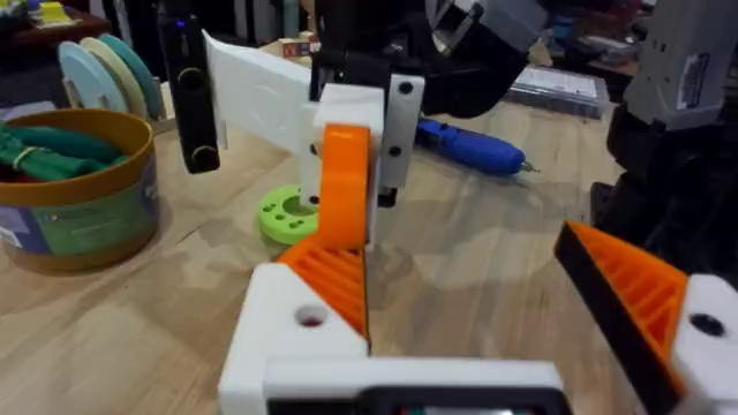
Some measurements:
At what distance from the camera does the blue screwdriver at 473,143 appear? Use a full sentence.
The blue screwdriver at 473,143 has a depth from the camera of 558 mm.

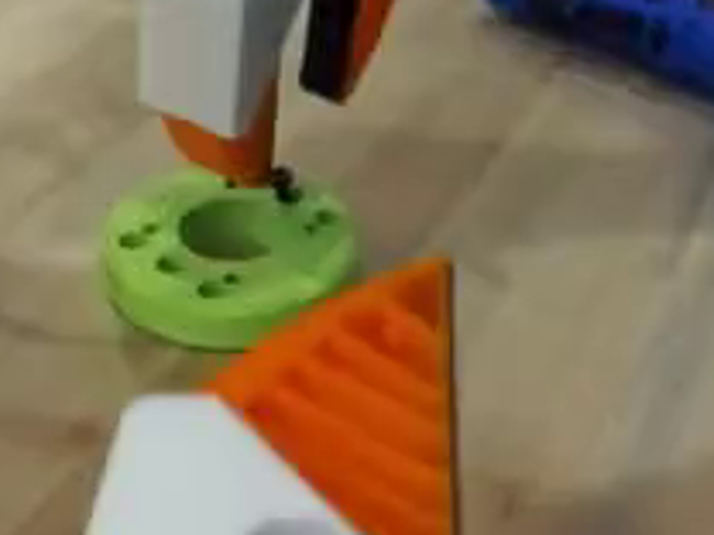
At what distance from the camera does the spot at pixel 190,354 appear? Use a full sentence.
The spot at pixel 190,354 has a depth from the camera of 418 mm.

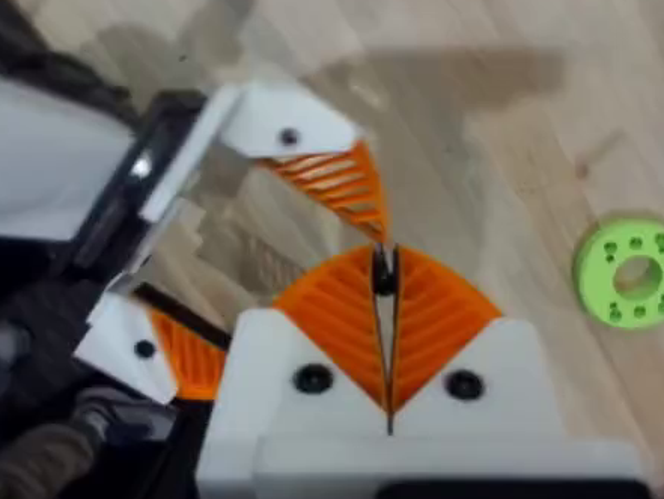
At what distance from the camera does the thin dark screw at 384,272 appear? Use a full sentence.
The thin dark screw at 384,272 has a depth from the camera of 182 mm.

